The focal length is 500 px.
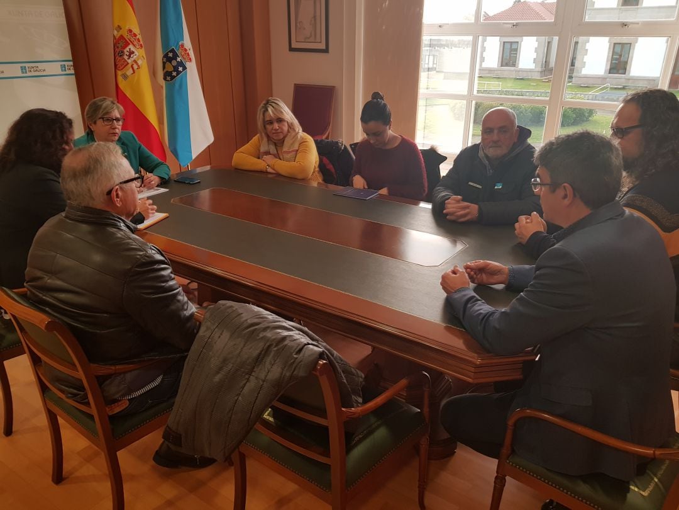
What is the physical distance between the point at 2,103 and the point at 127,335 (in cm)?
272

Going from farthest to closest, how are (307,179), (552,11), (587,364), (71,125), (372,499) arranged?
(552,11) → (307,179) → (71,125) → (372,499) → (587,364)

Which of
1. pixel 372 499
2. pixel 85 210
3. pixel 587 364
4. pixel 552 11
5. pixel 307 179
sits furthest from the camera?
pixel 552 11

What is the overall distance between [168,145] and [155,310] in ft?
9.91

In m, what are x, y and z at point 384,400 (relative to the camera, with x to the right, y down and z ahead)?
(0.12, 0.39, 1.34)

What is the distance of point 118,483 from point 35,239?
0.82m

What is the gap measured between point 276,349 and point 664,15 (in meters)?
4.05

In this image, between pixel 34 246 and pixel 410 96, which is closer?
pixel 34 246

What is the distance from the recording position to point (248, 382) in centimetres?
116

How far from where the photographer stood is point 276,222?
7.36 ft

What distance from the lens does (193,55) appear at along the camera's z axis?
409cm

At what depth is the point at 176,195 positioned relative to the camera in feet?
8.71

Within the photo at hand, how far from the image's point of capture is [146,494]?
1.80 metres

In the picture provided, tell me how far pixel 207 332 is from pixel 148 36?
3.80 meters

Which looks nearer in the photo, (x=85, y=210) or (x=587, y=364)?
(x=587, y=364)

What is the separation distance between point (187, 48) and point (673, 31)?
145 inches

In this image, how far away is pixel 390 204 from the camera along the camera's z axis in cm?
249

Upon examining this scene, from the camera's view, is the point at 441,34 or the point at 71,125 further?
the point at 441,34

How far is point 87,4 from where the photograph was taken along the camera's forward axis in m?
3.64

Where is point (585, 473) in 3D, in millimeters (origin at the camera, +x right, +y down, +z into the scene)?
(632, 563, 1283)

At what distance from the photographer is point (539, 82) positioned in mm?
4184

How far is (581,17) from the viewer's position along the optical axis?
385 centimetres

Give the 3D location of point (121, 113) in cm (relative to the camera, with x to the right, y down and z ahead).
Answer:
(-121, -78, 275)
